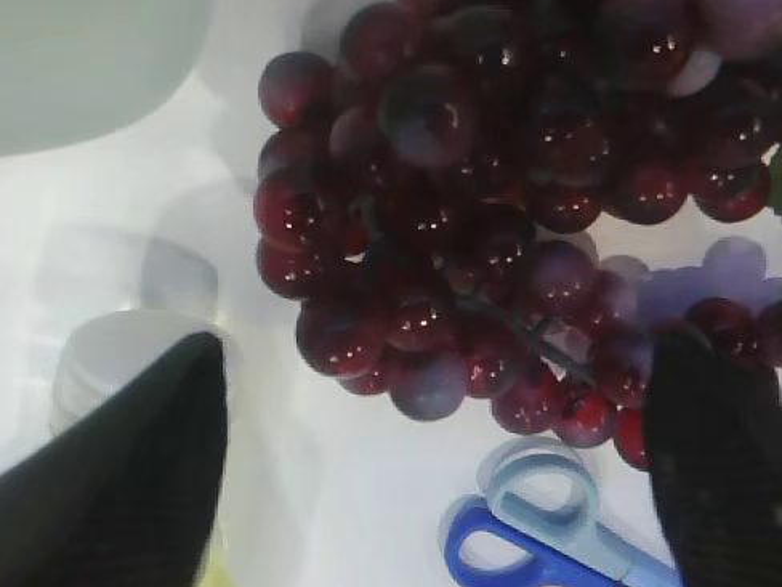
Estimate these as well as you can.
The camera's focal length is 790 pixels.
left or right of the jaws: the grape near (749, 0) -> right
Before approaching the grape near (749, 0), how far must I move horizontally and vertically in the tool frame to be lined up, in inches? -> right: 2.1 in and up: 2.1 in
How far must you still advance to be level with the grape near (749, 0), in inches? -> ~1.5 in
